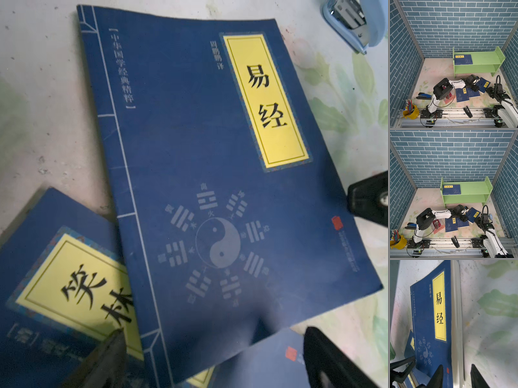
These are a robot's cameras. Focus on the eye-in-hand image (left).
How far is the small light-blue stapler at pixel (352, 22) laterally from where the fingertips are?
right: 13.7cm

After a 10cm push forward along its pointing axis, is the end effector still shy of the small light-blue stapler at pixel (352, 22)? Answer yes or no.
yes

